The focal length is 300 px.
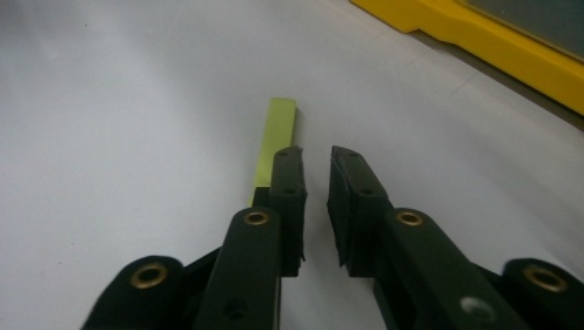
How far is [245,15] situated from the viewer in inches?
7.96

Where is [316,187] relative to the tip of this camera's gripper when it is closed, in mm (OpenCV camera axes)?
(2, 4, 20)

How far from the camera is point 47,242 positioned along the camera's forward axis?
4.57 inches

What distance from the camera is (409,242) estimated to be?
6.2 centimetres

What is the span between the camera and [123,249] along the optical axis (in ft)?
0.38

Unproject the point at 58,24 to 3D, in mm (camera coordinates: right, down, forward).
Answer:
(-150, -91, 191)

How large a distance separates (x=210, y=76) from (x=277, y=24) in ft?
0.21

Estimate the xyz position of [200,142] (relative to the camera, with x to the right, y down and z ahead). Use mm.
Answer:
(-44, -11, 144)

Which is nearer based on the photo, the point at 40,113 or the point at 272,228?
the point at 272,228

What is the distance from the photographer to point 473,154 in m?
0.14

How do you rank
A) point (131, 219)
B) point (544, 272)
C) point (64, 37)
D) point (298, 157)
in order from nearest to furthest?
point (544, 272) → point (298, 157) → point (131, 219) → point (64, 37)

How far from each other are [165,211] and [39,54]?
13.8cm

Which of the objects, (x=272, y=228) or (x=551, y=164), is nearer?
(x=272, y=228)

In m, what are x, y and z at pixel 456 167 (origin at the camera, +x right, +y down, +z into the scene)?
(0.078, 0.001, 0.141)

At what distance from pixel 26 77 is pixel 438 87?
0.23 m

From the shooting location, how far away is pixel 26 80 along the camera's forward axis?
6.45 inches

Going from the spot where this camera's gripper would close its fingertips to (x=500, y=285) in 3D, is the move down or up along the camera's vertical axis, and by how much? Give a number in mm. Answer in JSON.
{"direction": "down", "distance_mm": 18}

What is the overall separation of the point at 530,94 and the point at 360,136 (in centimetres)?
10.6

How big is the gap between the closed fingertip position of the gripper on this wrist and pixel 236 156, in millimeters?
46

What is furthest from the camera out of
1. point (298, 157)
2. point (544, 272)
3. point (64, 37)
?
point (64, 37)

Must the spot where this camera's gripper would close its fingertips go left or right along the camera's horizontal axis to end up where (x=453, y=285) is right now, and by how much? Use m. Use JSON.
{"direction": "right", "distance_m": 0.019}

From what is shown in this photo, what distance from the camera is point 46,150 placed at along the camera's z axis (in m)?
0.14

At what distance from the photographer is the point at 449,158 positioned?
14.3 centimetres

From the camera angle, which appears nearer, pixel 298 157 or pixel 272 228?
pixel 272 228

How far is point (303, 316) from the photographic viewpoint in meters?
0.10

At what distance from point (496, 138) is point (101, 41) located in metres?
0.23

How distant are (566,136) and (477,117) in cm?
4.4
